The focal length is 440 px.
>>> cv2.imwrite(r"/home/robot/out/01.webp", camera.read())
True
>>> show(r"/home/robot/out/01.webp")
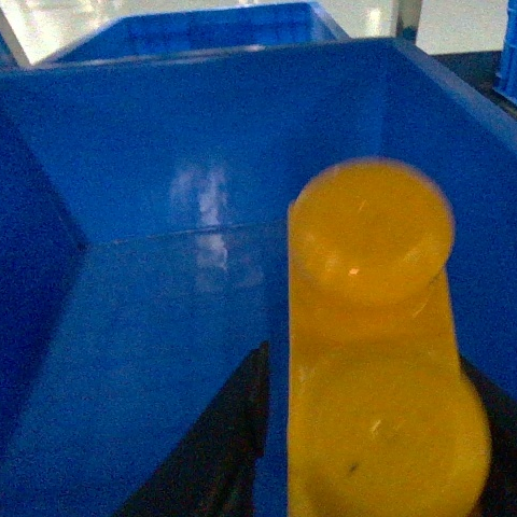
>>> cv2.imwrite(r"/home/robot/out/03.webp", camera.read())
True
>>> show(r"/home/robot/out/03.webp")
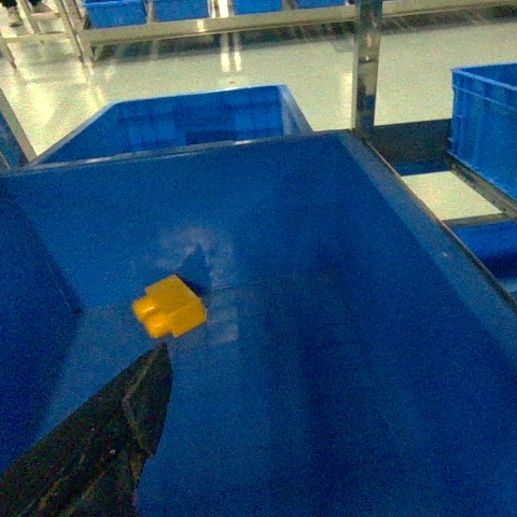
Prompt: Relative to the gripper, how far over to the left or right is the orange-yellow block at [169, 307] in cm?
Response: 14.9 left

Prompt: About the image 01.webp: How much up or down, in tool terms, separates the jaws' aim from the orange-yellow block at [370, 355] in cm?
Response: 2.1 up

